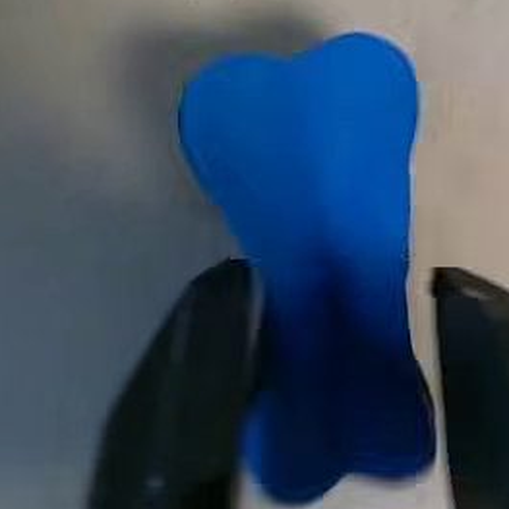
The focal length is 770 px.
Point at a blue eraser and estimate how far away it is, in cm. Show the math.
Position in the image: (299, 144)
Edges: (289, 59), (366, 474)
Apparent span = √((366 - 289)² + (474 - 59)²) = 422 px
Physical span ≈ 6.4 cm
Depth = focal length × physical span / apparent span = 770 × 6.4 / 422 = 11.7 cm
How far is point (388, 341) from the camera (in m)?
0.115
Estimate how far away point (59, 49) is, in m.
0.134
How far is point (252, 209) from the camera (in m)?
0.109
